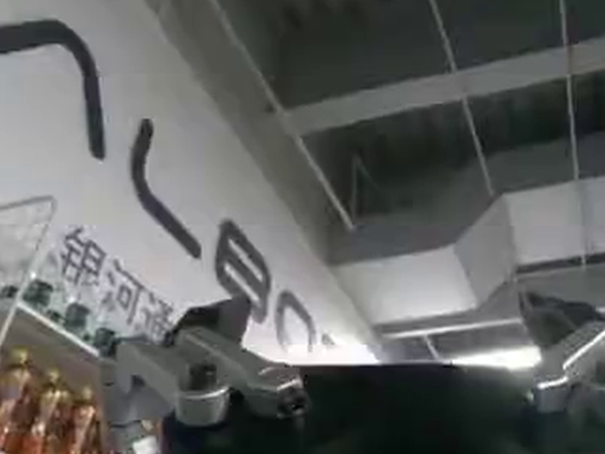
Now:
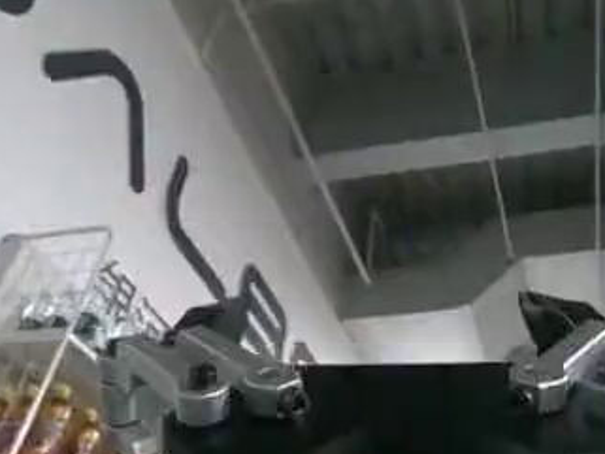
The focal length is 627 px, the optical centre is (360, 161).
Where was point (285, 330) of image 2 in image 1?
[269, 282]
